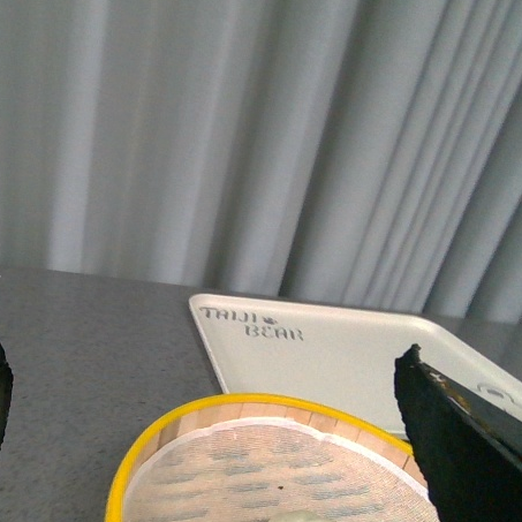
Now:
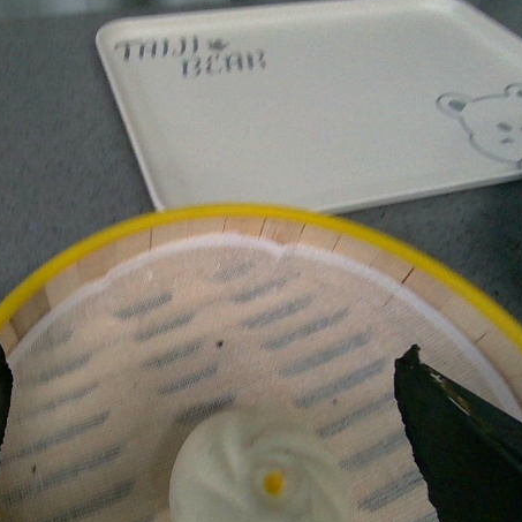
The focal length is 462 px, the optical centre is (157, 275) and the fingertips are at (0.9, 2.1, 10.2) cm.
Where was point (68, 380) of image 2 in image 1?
[181, 486]
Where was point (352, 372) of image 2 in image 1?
out of view
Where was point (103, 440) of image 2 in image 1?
out of view
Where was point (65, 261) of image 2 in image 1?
[191, 408]
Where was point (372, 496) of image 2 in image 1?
out of view
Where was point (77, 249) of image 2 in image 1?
[199, 403]
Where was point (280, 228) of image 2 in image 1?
[321, 421]
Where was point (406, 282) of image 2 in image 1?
[405, 468]
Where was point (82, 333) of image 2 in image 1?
[190, 461]
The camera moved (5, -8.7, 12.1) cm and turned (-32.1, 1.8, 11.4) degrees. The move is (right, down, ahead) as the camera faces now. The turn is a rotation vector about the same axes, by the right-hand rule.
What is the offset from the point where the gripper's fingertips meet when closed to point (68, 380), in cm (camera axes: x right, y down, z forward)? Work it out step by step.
In image 1: (181, 486)
Lens distortion: small
Corrected for the turn = (181, 486) rotated by (32.1, -1.8, -11.4) degrees = (178, 209)
Parallax in y = 209 - 380 = -171 px
Pixels from centre = 209 - 275 = -66 px
Depth = (focal length × move down - pixels from centre × move ahead) / parallax = (462 × (-8.7) - (-66) × 12.1) / (-171) = (-4019.4 - (-798.6)) / (-171) = -3220.8 / (-171) = 18.8 cm
Right of the camera = (x - centre x) × depth / focal length = (68 - 157) × 18.8 / 462 = -3.6 cm
Down from the camera = (y - centre y) × depth / focal length = (380 - 275) × 18.8 / 462 = 4.3 cm
Offset = (right, down, depth) - fingertips = (-3.6, 4.3, 18.8) - (0.9, 2.1, 10.2) = (-4.5, 2.2, 8.6) cm
If I closed now, would that point be between the fingertips? no
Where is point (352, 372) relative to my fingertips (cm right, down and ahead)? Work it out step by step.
In image 1: out of view, so can't triangulate
Depth ≈ 19.4 cm
Right of the camera = (x - centre x) × depth / focal length = (352 - 157) × 19.4 / 462 = 8.2 cm
Down from the camera = (y - centre y) × depth / focal length = (372 - 275) × 19.4 / 462 = 4.1 cm
Offset = (right, down, depth) - fingertips = (8.2, 4.1, 19.4) - (0.9, 2.1, 10.2) = (7.3, 2.0, 9.2) cm
If I closed now, would that point be between the fingertips? no
